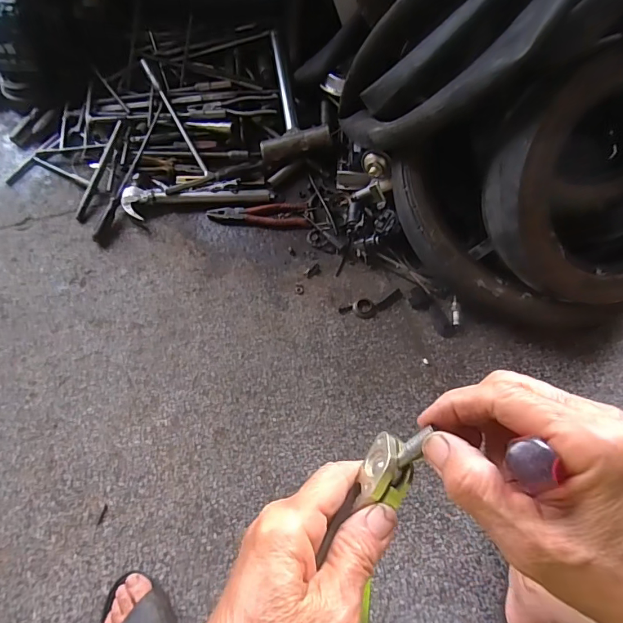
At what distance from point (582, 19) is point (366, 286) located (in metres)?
0.473

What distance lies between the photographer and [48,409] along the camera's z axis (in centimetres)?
70.2

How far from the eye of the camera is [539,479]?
168mm

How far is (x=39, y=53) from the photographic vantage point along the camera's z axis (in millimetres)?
967

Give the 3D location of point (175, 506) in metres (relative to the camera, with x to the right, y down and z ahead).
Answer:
(-0.197, 0.282, 0.637)

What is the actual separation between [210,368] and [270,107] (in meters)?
0.609

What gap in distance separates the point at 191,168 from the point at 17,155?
15.33 inches

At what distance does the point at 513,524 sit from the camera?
0.172 m

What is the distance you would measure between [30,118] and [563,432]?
1.180 m

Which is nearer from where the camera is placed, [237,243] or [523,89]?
[523,89]

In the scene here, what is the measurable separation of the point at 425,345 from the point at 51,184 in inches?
32.21

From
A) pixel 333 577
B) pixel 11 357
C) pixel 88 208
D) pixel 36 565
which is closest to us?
pixel 333 577

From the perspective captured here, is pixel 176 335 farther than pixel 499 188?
Yes

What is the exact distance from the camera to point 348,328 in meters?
0.774

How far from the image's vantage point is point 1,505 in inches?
25.16

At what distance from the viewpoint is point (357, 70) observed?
771 mm

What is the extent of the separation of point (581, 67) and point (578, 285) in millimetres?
300

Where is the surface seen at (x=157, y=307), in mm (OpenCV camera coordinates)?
(-276, -8, 788)

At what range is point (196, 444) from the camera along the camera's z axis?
0.682 meters

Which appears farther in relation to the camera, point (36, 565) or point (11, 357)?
point (11, 357)

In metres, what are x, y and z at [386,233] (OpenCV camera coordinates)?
(0.138, -0.144, 0.811)

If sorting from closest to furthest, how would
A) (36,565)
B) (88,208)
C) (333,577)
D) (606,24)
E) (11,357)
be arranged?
(333,577) → (606,24) → (36,565) → (11,357) → (88,208)

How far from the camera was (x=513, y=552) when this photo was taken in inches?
6.75
